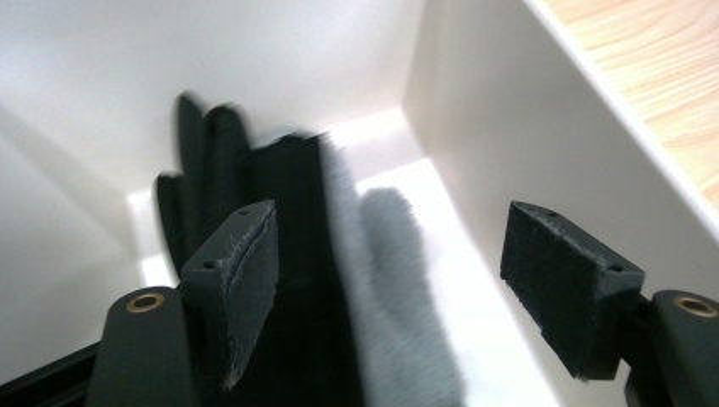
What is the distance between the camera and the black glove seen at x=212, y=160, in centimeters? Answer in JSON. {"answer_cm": 22.6}
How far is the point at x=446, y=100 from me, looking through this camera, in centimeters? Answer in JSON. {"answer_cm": 22.2}
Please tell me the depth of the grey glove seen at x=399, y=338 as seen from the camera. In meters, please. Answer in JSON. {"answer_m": 0.224}
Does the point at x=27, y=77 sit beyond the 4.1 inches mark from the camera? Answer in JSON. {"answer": true}
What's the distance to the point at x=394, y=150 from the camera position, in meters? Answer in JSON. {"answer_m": 0.271}
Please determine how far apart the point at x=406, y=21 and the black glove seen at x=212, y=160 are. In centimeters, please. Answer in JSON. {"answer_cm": 14.0}
